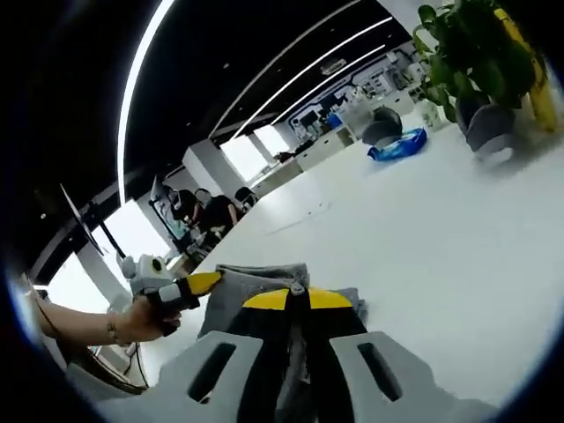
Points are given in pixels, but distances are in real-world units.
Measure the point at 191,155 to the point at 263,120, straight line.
8.5 feet
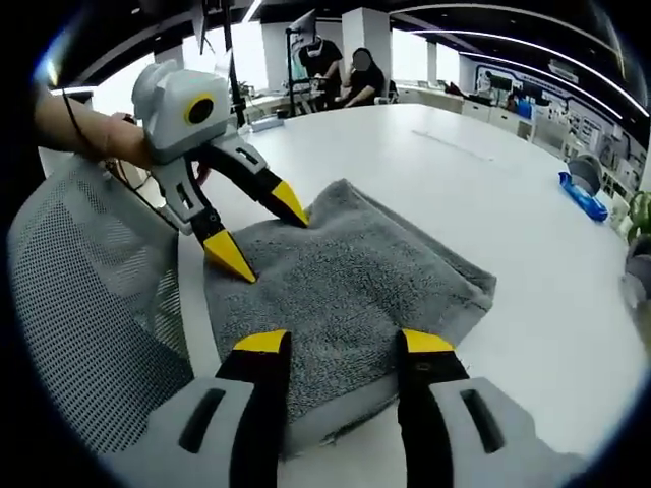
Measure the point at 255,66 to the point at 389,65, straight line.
9.0 feet
